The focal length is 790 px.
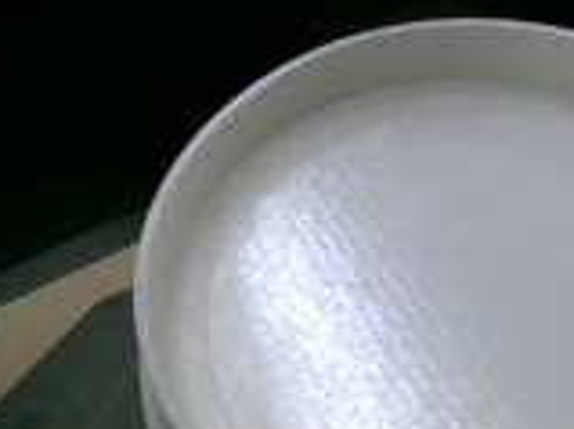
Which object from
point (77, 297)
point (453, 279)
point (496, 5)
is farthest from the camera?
point (496, 5)

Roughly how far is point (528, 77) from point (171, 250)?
42mm

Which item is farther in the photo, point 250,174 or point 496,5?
point 496,5

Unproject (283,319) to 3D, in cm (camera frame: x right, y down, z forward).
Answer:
(0.0, 0.9, 7.1)

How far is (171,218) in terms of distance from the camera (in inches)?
2.99

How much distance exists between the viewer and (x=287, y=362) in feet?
0.223

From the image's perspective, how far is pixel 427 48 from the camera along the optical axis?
0.085m

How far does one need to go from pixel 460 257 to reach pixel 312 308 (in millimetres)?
15

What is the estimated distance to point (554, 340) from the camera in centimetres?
6.6

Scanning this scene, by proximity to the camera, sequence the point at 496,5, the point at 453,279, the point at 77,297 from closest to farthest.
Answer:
the point at 453,279 → the point at 77,297 → the point at 496,5

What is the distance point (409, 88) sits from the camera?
0.086m

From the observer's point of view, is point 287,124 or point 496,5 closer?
point 287,124

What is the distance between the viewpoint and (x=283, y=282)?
0.073 meters

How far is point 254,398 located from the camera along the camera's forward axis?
6.6 cm

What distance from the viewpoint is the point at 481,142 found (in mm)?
80

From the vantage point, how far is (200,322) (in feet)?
0.235

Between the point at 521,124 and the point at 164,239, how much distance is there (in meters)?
0.038

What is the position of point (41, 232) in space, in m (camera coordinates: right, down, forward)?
(-0.249, 0.020, 0.850)

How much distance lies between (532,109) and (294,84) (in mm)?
25

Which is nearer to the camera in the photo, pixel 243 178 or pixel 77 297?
pixel 243 178

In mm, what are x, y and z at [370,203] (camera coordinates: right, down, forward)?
(8, -1, 77)

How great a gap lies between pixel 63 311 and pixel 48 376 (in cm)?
51.7

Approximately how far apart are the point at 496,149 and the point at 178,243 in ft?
0.109
